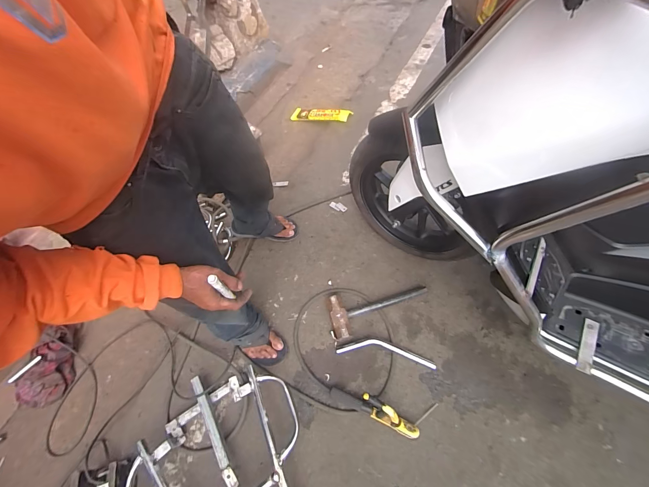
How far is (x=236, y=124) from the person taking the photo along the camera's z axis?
602mm

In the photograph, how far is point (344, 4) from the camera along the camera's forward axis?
7.398 feet

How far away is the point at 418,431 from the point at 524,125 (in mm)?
776

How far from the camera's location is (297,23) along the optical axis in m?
2.095

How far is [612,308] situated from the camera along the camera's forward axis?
0.647m

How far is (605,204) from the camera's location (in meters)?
0.308

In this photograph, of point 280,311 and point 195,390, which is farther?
point 280,311

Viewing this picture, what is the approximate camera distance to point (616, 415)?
793mm

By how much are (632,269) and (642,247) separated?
5.4 cm

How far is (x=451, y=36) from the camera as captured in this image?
48.4 cm

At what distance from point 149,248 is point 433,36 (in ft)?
6.581

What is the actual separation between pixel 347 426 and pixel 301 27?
2335 millimetres

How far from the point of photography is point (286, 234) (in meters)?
1.124

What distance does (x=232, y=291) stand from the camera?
549 mm

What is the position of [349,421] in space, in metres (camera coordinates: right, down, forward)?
(0.071, 0.501, 0.839)

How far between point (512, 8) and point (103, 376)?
135.2 cm

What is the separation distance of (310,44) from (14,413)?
2293 mm

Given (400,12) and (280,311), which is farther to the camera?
(400,12)

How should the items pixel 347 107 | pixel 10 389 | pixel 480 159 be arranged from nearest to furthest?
pixel 480 159 < pixel 10 389 < pixel 347 107

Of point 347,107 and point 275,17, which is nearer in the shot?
point 347,107

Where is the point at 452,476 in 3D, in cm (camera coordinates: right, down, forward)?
(32.6, 59.4, 76.0)

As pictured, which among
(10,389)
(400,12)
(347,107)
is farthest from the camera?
(400,12)

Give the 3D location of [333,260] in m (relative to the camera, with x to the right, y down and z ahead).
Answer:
(0.031, 0.060, 1.081)
